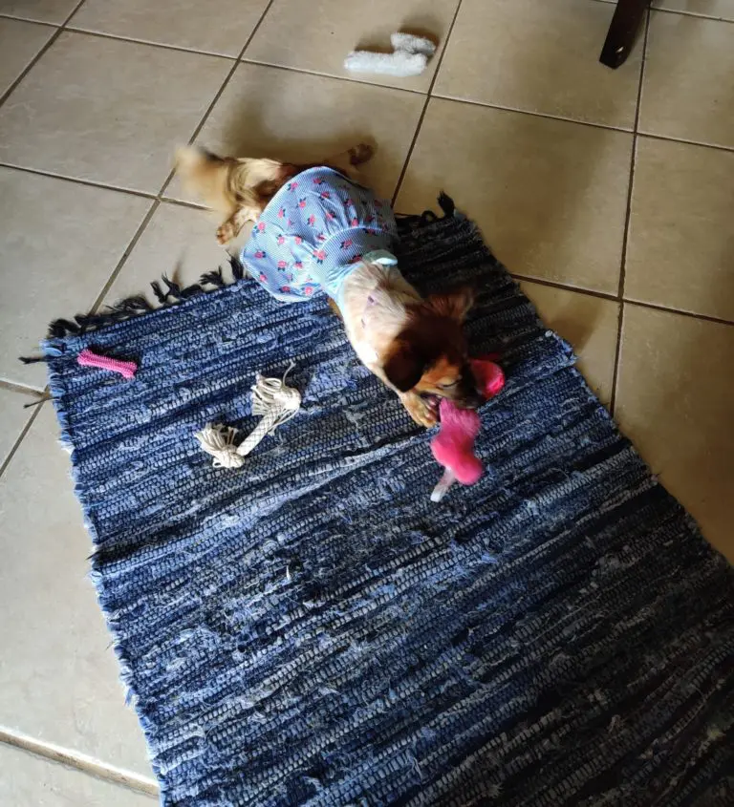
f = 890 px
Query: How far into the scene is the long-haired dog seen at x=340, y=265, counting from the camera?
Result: 1.193 m
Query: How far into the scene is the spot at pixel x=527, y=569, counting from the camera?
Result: 1.159 m
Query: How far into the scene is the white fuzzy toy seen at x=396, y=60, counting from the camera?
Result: 1.571 m
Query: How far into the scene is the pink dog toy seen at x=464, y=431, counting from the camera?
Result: 1.173 m
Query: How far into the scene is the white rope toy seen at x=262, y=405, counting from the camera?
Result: 1.259 m
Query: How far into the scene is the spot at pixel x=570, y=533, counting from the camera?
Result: 1.180 m
